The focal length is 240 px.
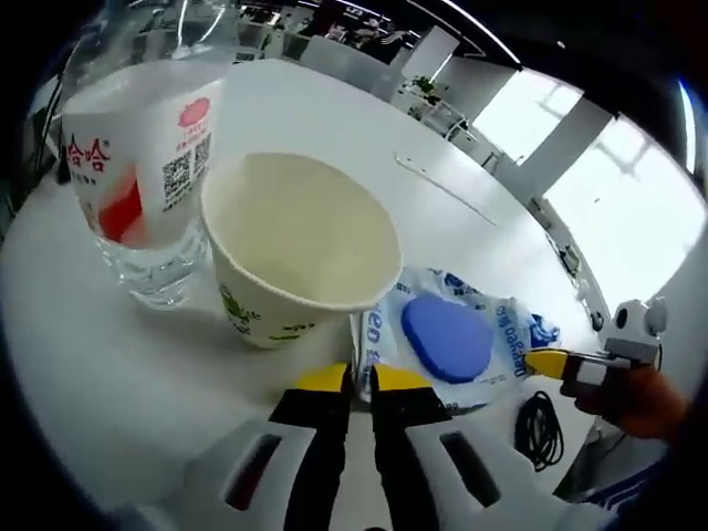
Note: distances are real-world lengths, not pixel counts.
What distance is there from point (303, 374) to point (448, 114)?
345.6 cm

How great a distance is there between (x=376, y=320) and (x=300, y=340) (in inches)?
1.98

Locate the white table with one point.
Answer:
[100,376]

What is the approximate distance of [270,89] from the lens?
341 millimetres

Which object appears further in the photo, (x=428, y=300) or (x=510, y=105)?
(x=510, y=105)

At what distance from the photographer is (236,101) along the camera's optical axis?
0.26 meters

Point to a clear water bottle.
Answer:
(138, 166)

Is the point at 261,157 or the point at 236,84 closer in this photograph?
the point at 261,157

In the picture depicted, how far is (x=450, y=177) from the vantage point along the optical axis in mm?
487

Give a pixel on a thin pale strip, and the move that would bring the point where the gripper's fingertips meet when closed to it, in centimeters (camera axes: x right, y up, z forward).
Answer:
(443, 188), offset (15.9, 19.3, 28.5)

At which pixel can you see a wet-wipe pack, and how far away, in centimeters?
[448, 337], 16.9 centimeters

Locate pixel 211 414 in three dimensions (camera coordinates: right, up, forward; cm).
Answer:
(-7.3, -7.4, 7.9)

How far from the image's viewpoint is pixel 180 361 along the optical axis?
0.09 meters

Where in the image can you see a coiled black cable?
(537,426)

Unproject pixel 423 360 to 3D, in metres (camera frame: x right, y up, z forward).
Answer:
(0.044, -0.068, 0.151)

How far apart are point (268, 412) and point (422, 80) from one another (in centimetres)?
388.3

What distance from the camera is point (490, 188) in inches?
28.54

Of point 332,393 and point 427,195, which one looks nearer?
point 332,393

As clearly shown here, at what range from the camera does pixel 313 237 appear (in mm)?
109

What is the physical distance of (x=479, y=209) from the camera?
0.46 meters

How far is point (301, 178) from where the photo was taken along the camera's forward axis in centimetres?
9.3

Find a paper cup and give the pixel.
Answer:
[293, 260]

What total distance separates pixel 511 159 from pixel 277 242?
1.66 m
